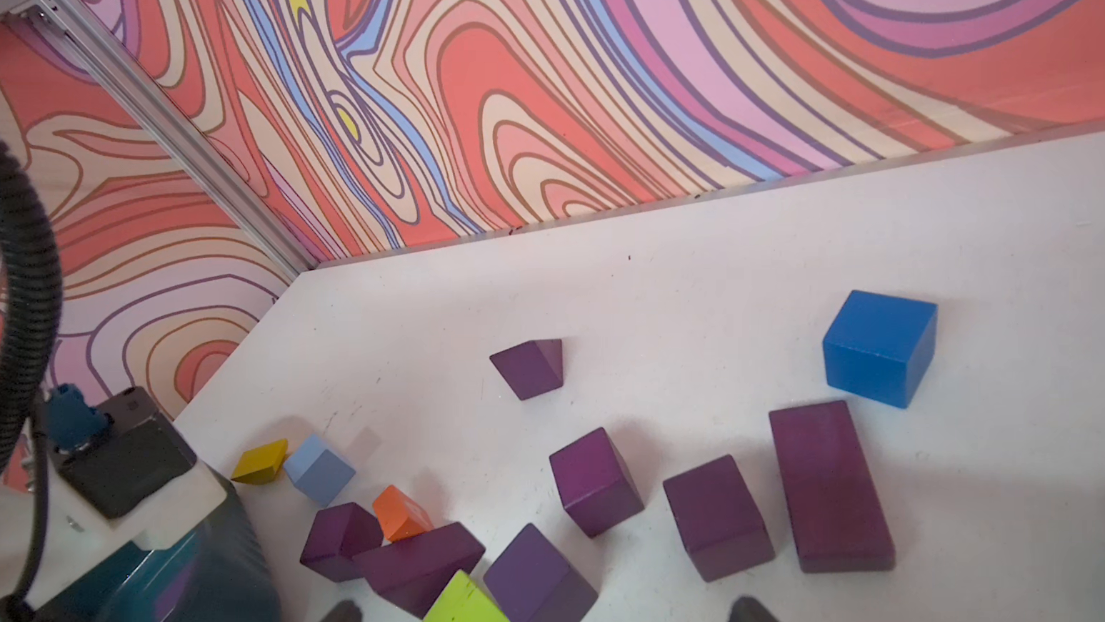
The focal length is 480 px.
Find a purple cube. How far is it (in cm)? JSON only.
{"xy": [721, 525], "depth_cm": 17.5}
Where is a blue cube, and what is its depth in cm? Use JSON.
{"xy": [883, 334], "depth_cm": 18.9}
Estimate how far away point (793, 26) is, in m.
0.289
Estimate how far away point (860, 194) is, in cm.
28.4
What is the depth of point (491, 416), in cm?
31.7
